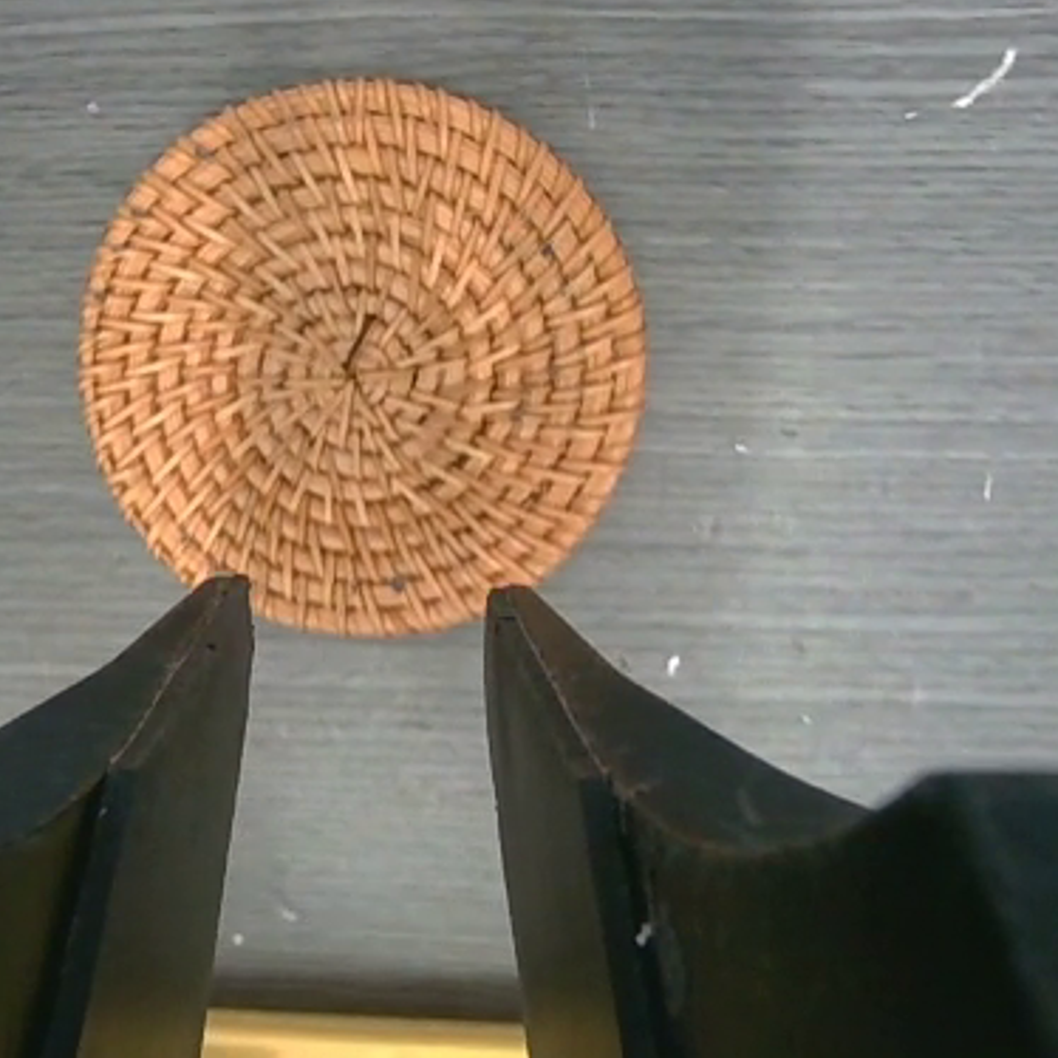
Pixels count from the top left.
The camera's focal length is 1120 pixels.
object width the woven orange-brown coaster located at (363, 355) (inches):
3.9
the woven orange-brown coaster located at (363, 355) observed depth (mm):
194
